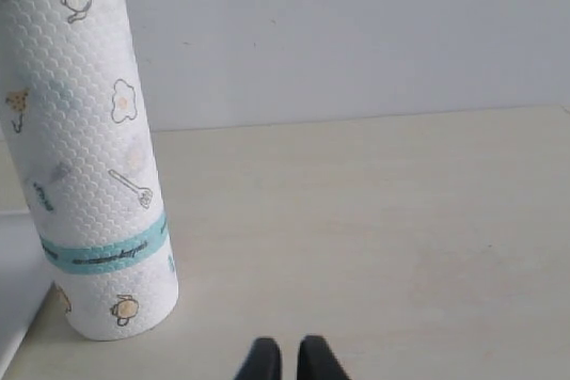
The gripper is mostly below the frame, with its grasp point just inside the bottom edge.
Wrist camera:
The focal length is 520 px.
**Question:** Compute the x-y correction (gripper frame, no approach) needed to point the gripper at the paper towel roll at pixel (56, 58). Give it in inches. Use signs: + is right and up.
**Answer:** [-4.6, 2.4]

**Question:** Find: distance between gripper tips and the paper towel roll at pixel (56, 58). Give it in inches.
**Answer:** 8.9

